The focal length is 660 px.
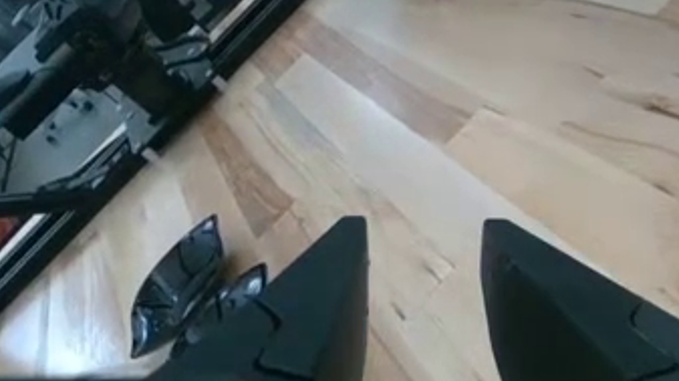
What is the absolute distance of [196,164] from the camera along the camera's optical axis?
633mm

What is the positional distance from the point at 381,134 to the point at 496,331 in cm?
36.4

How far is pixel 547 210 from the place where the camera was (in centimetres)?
32.1

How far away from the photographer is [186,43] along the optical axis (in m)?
0.75

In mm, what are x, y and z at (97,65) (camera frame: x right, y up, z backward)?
(-242, 126, -654)

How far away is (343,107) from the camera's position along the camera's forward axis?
0.51 meters

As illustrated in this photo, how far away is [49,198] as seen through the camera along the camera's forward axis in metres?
0.71

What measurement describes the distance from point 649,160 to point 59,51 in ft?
1.84

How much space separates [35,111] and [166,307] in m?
0.81

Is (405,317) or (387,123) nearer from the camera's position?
(405,317)

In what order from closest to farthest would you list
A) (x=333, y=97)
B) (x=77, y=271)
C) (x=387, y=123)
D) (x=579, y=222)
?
(x=579, y=222) → (x=387, y=123) → (x=333, y=97) → (x=77, y=271)

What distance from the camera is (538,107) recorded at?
368 mm

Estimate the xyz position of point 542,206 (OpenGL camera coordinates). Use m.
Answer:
(0.102, -0.008, -0.325)

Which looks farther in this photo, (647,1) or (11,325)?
(11,325)

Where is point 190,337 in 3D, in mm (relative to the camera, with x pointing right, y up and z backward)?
(-92, -91, -420)

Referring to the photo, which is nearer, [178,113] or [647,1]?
[647,1]

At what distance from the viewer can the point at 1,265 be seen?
0.76m

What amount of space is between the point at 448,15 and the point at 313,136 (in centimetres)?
14.1

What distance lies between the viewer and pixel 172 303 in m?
0.46

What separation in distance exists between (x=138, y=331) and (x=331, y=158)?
183 mm

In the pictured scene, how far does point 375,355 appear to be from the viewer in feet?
1.12

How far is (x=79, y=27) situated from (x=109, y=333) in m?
0.29

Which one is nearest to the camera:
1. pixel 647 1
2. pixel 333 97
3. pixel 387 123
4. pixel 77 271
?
pixel 647 1
